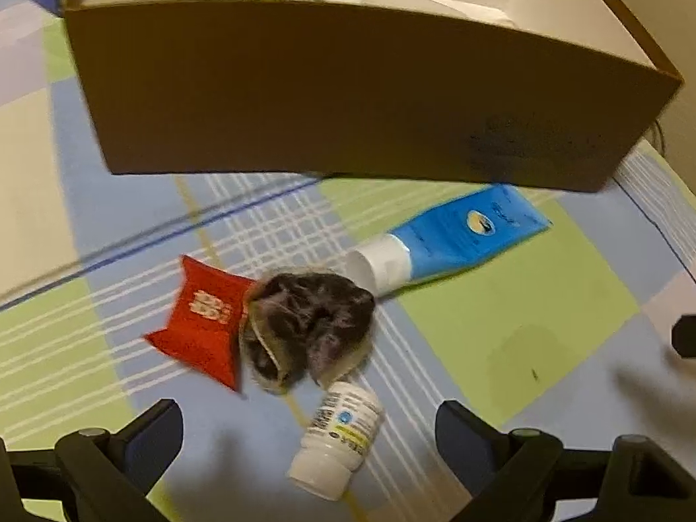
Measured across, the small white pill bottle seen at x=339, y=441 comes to 2.7 cm.
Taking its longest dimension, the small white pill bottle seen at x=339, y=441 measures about 4.9 cm.
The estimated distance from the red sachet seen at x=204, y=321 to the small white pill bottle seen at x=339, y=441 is 7.9 cm.
